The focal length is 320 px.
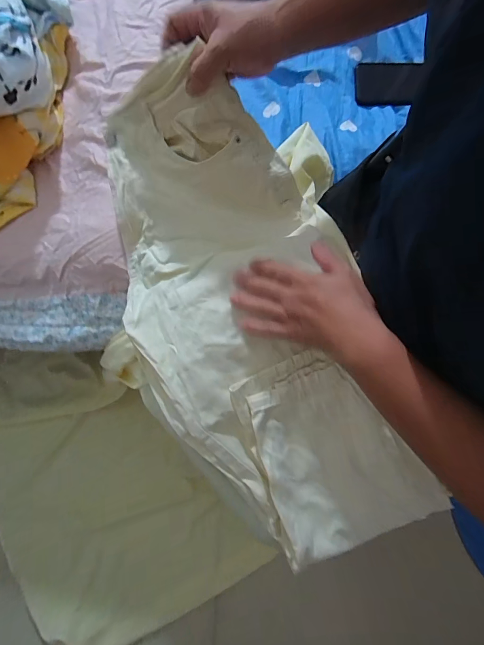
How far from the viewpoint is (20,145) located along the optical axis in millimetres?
511

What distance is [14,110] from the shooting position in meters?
0.485

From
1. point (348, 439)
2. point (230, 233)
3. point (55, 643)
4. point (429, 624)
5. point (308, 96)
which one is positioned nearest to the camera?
point (348, 439)

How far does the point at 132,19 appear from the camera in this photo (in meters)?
0.540

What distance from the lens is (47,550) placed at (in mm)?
816

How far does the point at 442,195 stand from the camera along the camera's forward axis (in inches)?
10.27

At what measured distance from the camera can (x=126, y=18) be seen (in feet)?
1.769

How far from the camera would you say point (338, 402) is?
1.238 feet

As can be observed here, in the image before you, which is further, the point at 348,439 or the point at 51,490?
the point at 51,490

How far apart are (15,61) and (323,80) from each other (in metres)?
0.487

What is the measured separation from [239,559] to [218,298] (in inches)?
30.52

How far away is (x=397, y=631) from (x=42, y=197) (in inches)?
55.69

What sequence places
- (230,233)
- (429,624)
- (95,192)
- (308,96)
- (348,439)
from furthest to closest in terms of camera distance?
(429,624), (308,96), (95,192), (230,233), (348,439)

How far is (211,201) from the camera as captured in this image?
421 mm

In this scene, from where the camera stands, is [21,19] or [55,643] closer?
[21,19]

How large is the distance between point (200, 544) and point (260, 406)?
65.5 cm

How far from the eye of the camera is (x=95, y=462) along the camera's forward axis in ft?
2.798

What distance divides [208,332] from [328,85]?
20.53 inches

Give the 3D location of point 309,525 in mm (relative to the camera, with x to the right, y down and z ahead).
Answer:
(77, 231, 380)

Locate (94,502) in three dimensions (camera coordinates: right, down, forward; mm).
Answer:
(-364, 446, 830)

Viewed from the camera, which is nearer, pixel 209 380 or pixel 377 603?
pixel 209 380

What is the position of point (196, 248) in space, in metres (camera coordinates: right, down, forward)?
(-0.062, -0.101, 0.435)

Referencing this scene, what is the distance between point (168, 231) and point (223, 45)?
0.704 feet
